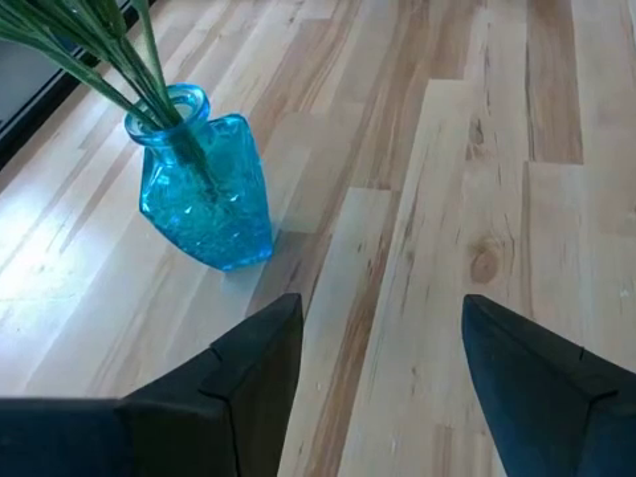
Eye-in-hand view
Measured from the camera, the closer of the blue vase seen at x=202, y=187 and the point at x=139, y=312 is the blue vase seen at x=202, y=187.
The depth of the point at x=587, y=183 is 30cm.
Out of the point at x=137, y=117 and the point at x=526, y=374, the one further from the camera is the point at x=137, y=117.
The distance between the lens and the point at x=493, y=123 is 36cm.
